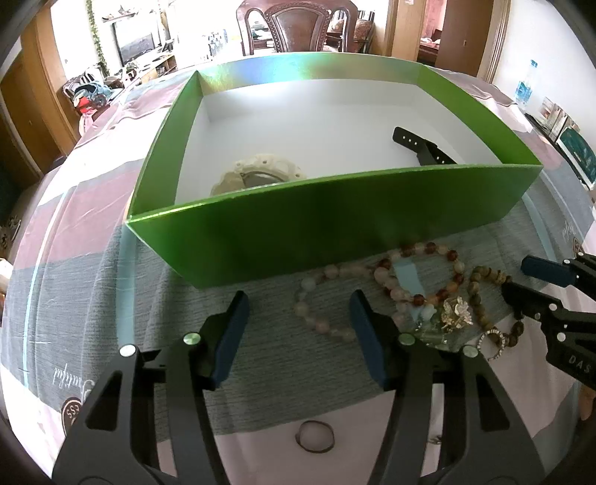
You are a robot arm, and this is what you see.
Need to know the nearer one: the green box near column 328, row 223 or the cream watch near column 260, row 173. The green box
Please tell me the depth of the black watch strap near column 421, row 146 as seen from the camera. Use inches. 7.3 inches
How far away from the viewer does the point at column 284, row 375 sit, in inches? 4.1 inches
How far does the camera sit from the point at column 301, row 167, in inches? 7.2 inches
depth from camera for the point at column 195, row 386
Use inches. 2.1 inches
